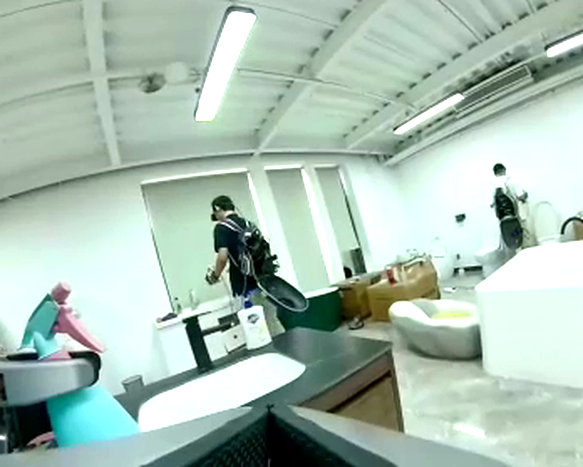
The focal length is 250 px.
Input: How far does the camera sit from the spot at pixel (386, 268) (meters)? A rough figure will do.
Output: The spot at pixel (386, 268) sits about 3.2m away.
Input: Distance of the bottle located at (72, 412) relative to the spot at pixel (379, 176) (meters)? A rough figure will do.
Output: approx 5.7m
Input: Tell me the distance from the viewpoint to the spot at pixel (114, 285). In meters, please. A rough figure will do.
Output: Depth: 2.5m.
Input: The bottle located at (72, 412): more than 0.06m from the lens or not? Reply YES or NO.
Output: YES
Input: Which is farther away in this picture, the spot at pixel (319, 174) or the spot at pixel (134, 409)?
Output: The spot at pixel (319, 174), by depth.
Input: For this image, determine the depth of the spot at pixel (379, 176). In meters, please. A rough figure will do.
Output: 5.2m from the camera.
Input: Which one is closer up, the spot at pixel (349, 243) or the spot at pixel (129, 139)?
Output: The spot at pixel (129, 139) is the nearer one.
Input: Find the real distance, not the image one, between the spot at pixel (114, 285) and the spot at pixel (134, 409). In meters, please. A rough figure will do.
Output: Just about 2.5m.
